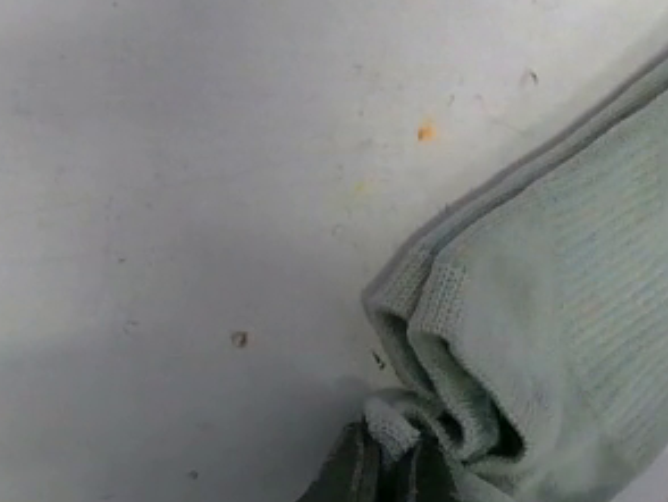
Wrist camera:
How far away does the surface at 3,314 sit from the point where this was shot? Roughly 12.1 centimeters.
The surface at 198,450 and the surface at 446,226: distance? It comes to 5.4 centimeters.
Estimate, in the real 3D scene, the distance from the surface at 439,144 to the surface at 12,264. Somewhere around 6.6 centimeters.
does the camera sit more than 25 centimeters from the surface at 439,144 no
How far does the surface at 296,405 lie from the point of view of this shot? Maybe 14.6 centimeters.
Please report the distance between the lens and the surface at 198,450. I'd estimate 14.0 centimeters.
